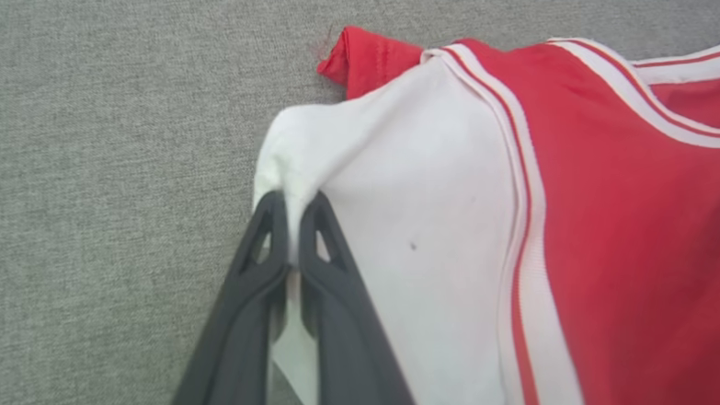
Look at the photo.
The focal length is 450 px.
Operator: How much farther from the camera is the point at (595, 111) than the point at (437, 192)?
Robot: 4.3 cm farther.
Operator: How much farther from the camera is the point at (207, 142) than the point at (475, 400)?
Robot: 2.6 cm farther.
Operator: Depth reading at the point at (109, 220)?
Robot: Somewhere near 15.7 cm.
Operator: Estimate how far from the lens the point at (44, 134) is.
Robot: That's 16.4 cm.
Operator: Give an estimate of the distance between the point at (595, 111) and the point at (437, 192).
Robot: The distance is about 9.5 cm.
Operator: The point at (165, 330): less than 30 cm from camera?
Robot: Yes
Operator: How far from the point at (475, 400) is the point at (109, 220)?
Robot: Just about 14.0 cm.
